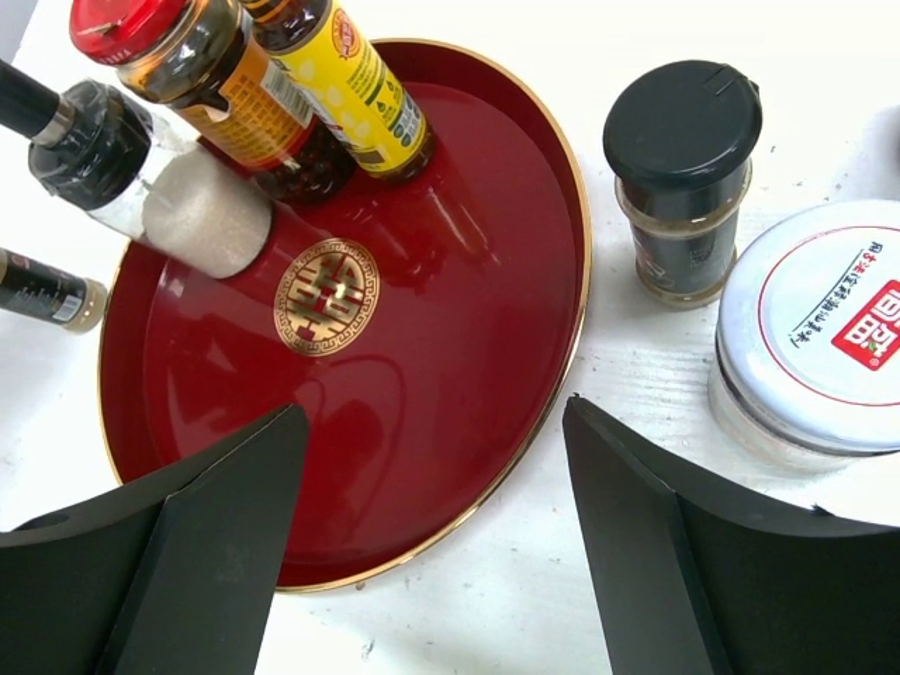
<question>Determine whether the slim amber bottle @ x=311, y=35 is within 30 centimetres of the end-effector fingertips.</question>
<answer>yes</answer>
<question>Is the tray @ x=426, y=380 less than 30 centimetres from where the fingers end?</question>
<answer>yes</answer>
<question>Left of the end effector or right of it, where's the spice jar @ x=682, y=130?</question>
<answer>right</answer>
<question>From the wrist camera, does the small jar @ x=805, y=390 show up left or right of the gripper?</question>
<answer>right</answer>
<question>how far ahead along the gripper direction is the spice jar @ x=682, y=130</question>
<answer>approx. 5.7 centimetres</answer>
